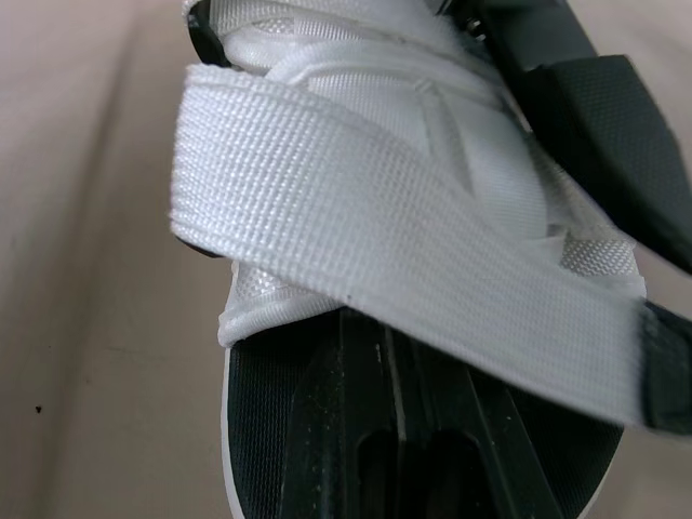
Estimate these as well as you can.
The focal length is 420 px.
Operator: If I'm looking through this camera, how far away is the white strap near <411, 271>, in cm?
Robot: 6
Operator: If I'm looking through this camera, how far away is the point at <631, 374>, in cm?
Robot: 7
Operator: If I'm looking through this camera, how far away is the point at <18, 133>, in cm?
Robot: 15
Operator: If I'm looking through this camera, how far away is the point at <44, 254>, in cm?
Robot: 12
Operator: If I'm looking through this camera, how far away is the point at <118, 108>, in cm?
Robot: 16
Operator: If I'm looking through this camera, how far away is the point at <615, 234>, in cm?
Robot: 8
